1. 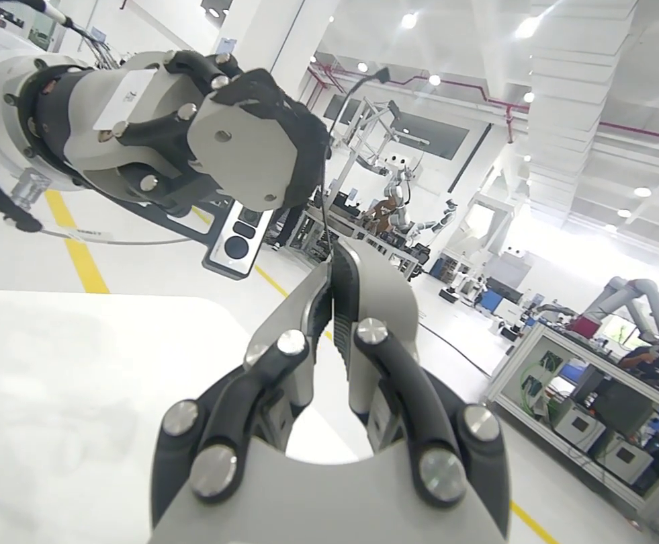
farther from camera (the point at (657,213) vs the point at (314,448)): the point at (657,213)
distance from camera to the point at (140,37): 556.1 cm
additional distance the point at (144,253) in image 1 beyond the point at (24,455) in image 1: 191.1 cm
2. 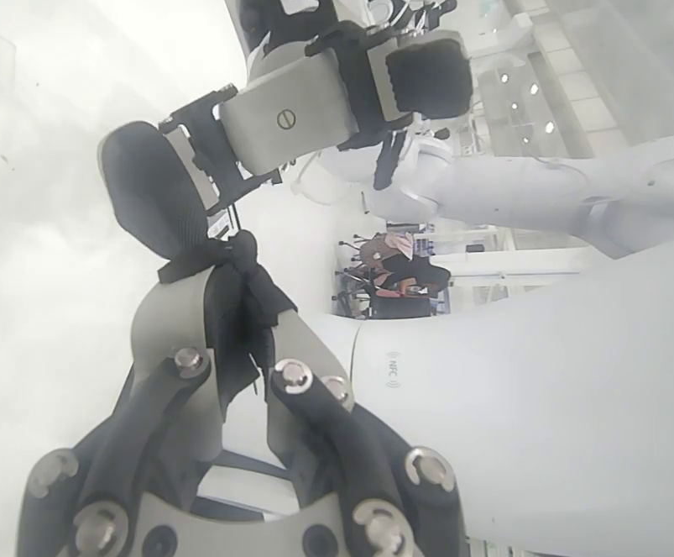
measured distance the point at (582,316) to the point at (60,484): 40.4 cm
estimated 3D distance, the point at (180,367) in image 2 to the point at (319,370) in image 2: 3.5 cm
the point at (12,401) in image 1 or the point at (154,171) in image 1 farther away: the point at (12,401) in image 1
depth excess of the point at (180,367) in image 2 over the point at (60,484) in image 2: 2.2 cm
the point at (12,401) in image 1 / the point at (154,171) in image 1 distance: 29.4 cm
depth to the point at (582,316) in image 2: 37.8 cm
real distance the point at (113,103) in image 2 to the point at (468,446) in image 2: 46.6 cm
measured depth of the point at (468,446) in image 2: 34.7 cm
